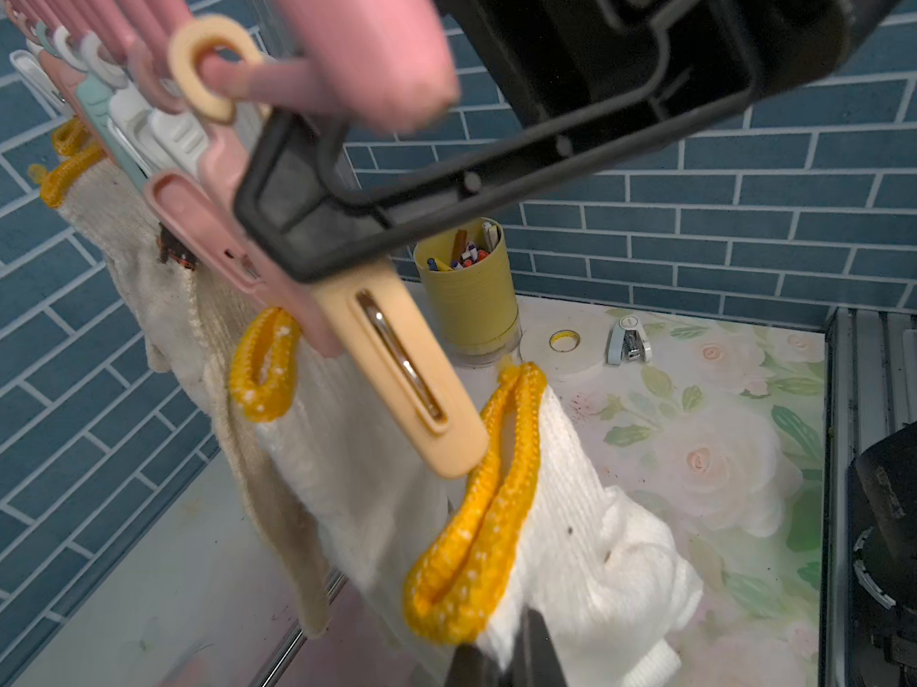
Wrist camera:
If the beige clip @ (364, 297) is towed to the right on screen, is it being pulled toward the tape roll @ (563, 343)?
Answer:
yes
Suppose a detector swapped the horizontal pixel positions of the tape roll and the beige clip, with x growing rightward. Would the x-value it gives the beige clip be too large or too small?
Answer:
too large
